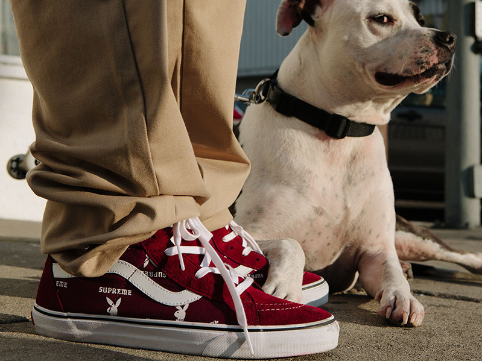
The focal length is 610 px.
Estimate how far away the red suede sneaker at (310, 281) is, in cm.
153.0
